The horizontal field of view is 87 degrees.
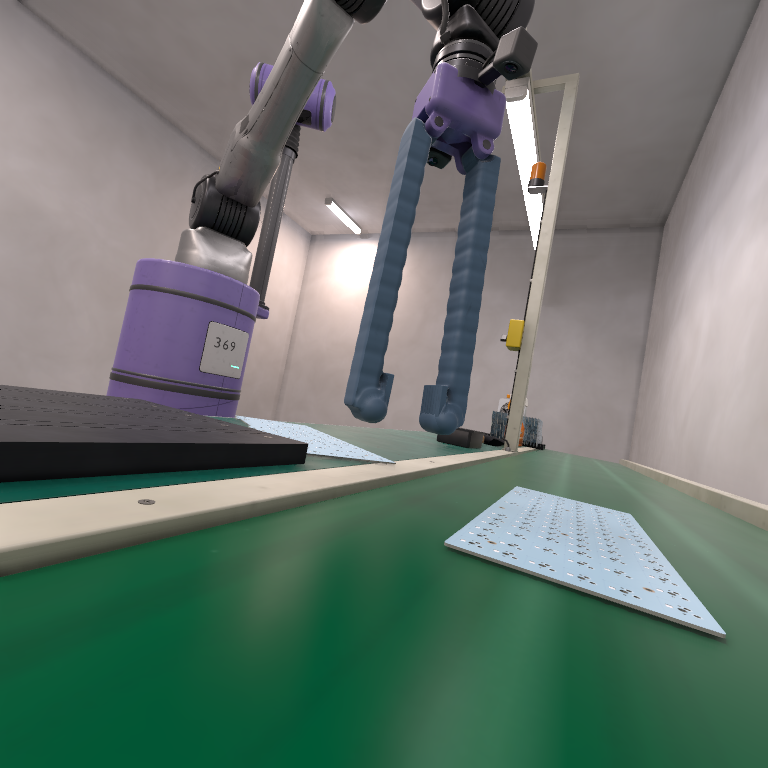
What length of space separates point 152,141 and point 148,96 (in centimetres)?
27.1

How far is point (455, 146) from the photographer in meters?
0.410

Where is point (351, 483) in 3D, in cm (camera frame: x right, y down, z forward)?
(-2.5, 7.8, 31.7)

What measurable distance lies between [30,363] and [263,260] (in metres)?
2.195

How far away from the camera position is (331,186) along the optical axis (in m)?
3.492

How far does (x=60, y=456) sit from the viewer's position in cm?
19.4

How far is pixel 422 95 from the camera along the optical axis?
1.271ft

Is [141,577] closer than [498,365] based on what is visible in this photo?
Yes

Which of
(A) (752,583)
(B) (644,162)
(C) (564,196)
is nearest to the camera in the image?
(A) (752,583)

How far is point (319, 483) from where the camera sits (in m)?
0.293

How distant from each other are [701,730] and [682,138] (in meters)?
3.056

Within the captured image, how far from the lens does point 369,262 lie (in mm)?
4259

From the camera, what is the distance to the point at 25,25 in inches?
87.43

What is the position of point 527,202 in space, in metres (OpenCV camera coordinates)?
(0.681, -0.861, 1.915)

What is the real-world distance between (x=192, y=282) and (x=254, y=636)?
917 millimetres

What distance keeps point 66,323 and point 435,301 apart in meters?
2.875

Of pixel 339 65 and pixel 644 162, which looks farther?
pixel 644 162

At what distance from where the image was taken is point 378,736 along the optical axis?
0.088 meters

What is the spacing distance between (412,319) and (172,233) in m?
2.163

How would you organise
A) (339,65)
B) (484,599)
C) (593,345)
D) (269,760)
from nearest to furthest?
(269,760), (484,599), (339,65), (593,345)

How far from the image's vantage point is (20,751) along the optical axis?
0.071 m

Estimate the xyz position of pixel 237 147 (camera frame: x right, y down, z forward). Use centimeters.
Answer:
(-31.4, -50.8, 86.6)
